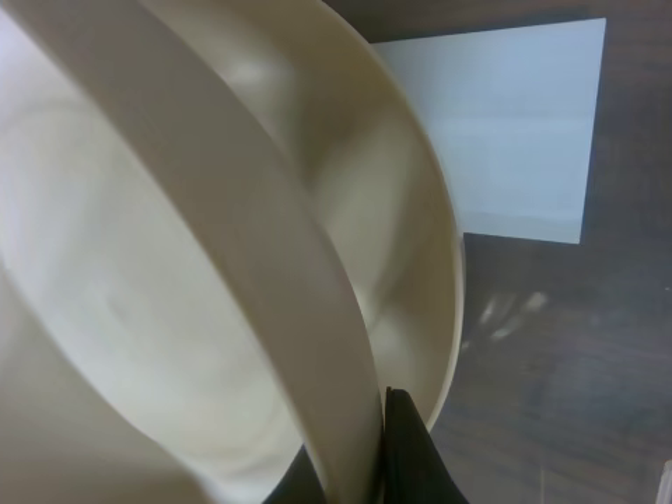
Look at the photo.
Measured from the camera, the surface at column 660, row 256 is 144 millimetres away.
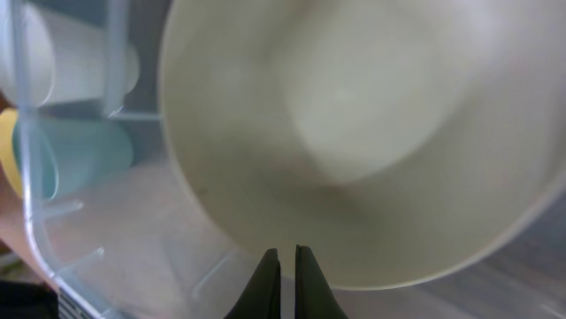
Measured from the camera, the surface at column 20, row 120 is 256 millimetres away.
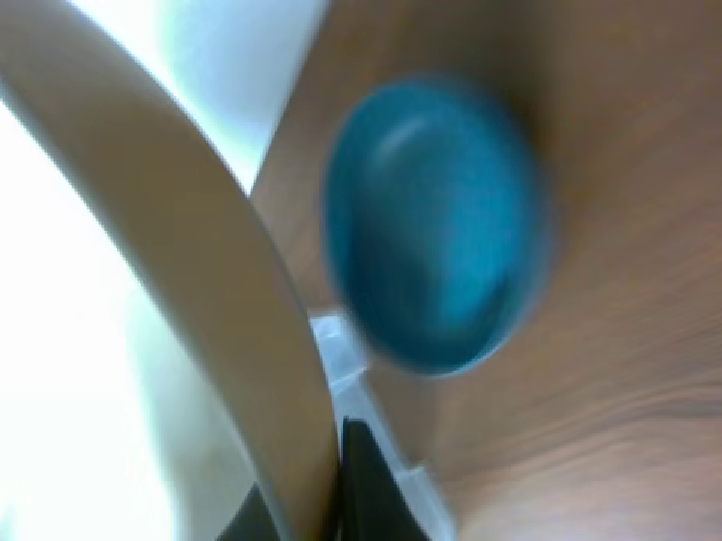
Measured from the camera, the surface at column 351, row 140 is 402 millimetres away.
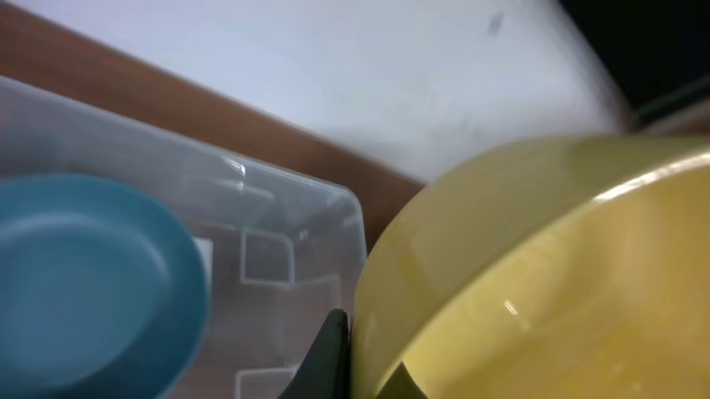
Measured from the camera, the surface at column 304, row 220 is 469 millimetres away.
